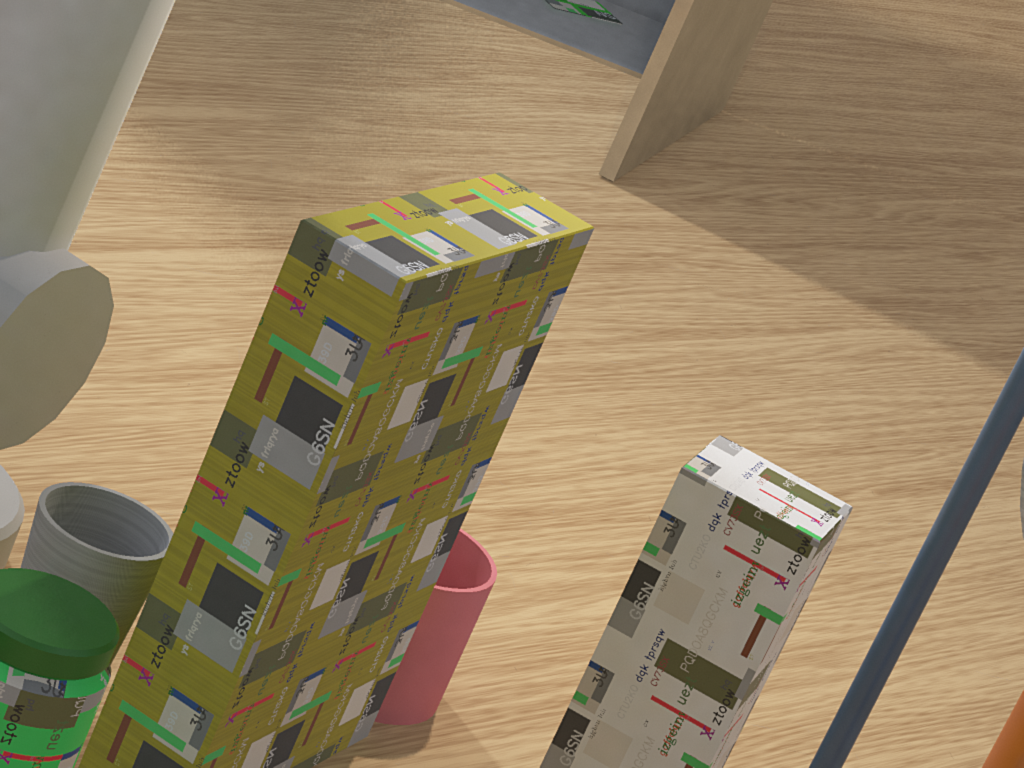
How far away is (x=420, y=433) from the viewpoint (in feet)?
4.528

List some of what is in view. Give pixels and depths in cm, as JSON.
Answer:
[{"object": "box", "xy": [339, 477], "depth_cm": 132.2}]

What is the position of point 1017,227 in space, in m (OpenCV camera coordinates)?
(0.491, -0.152, 2.941)

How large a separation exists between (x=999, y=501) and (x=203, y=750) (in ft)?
3.296

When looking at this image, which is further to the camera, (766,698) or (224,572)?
(766,698)

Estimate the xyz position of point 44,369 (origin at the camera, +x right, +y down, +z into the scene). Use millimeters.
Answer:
(-228, -7, 1479)

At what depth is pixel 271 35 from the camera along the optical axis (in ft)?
8.330

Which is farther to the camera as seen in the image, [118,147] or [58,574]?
[118,147]

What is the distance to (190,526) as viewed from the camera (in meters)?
1.342

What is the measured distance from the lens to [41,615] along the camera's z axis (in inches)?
47.95

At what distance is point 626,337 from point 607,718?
28.39 inches

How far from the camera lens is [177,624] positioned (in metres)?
1.354

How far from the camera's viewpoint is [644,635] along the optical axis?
151.7cm

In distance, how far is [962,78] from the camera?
11.236ft

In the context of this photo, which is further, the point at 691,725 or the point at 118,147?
the point at 118,147

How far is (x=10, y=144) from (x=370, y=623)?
0.285m

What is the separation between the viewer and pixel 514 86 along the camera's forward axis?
2689mm

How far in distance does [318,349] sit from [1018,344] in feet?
4.595
